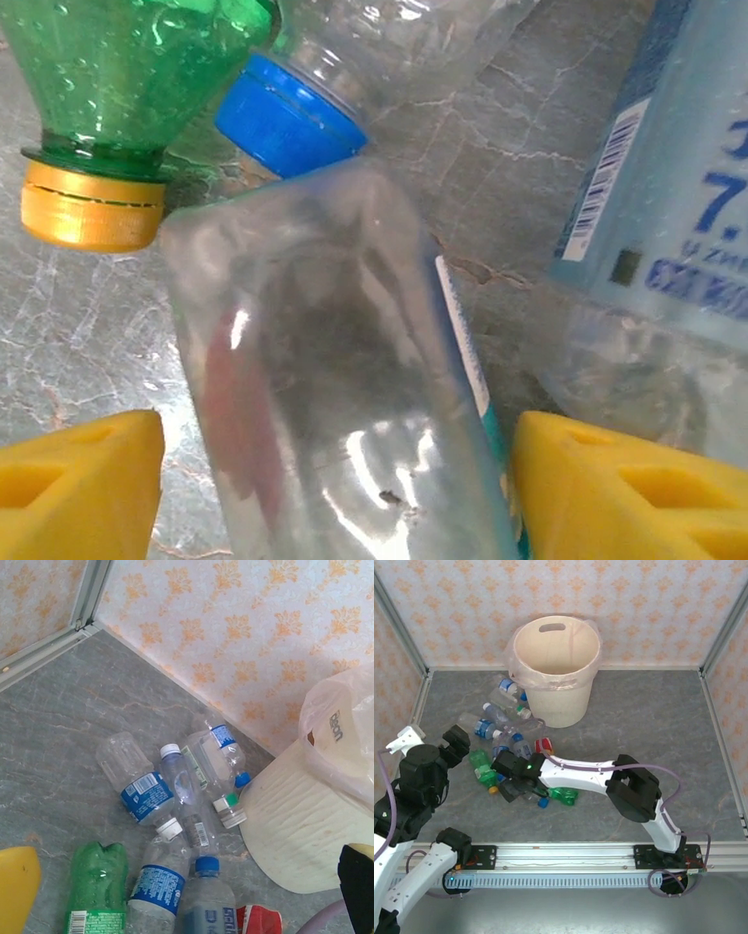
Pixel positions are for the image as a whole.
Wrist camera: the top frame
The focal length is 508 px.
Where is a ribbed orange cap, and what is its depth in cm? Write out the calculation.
Position in the image: (92, 204)
Opposite edges: (81, 250), (97, 177)
Size in pixels = √((97 − 81)² + (250 − 177)²) = 75 px
Actual size ≈ 1.7 cm
Distance from the camera = focal length × actual size / size in pixels = 508 × 1.7 / 75 = 11.5 cm
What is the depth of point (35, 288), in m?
0.143
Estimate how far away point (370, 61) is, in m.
0.099
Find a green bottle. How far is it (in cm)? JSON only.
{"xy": [127, 31], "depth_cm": 9.4}
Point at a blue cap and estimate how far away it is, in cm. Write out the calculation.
Position in the image: (290, 120)
Opposite edges: (262, 164), (315, 91)
Size in pixels = √((315 − 262)² + (164 − 91)²) = 90 px
Actual size ≈ 1.8 cm
Distance from the camera = focal length × actual size / size in pixels = 508 × 1.8 / 90 = 10.2 cm
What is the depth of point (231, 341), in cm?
8.4
